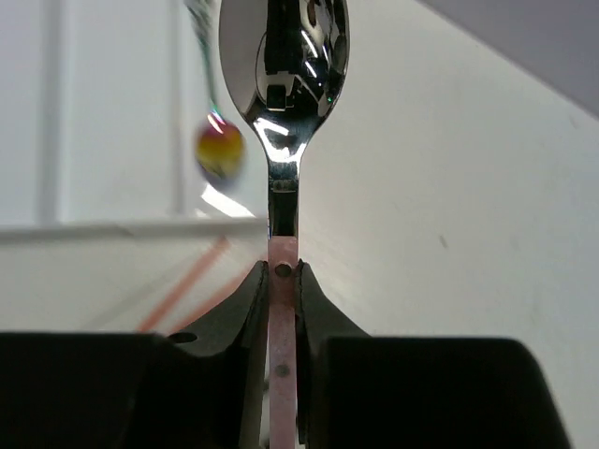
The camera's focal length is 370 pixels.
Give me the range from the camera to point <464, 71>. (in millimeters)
372
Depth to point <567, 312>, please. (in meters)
0.347
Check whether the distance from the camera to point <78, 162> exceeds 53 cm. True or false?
false
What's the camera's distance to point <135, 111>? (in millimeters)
316
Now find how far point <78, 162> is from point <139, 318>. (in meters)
0.140
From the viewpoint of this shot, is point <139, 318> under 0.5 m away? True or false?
true
